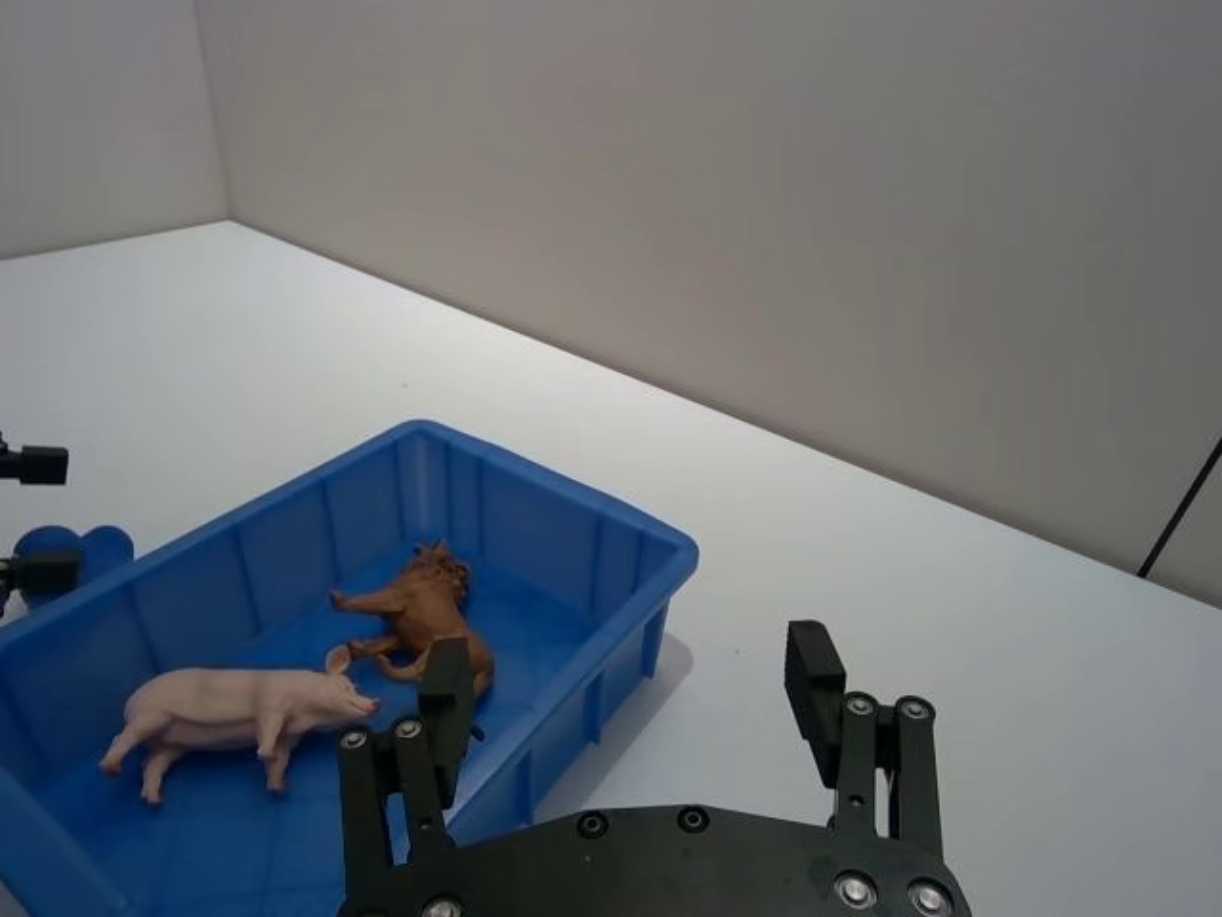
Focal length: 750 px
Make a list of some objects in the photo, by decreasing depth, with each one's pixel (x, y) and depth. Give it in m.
- blue plastic bin: [573, 585]; 0.387 m
- blue round object: [104, 549]; 0.365 m
- brown toy lion: [421, 606]; 0.350 m
- pink toy pig: [174, 713]; 0.283 m

